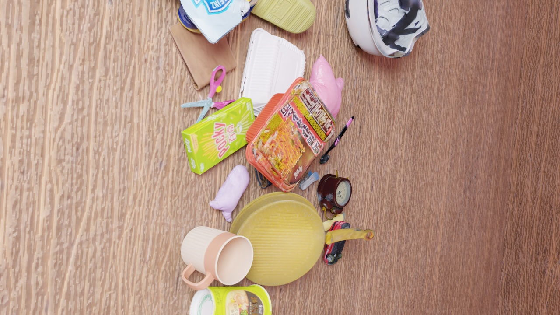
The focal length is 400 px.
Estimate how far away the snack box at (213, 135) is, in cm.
73.8
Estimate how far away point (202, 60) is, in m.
0.700
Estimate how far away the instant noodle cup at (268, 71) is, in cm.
82.1
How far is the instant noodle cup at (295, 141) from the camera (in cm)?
77.2
